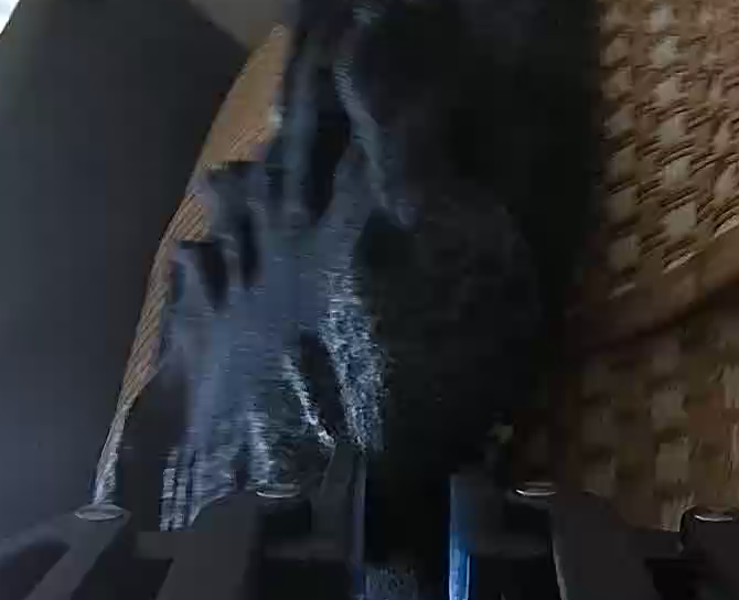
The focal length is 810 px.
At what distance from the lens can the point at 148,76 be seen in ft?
2.552

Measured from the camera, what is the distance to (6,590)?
73 millimetres

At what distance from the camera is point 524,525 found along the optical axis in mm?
94

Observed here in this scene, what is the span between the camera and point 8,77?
2.410ft

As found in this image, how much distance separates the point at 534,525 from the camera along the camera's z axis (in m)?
0.093

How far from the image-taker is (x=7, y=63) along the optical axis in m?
0.738

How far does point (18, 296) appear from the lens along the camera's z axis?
678 mm

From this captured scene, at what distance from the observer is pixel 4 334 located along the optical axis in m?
0.663

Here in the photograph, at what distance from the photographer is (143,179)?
751 millimetres
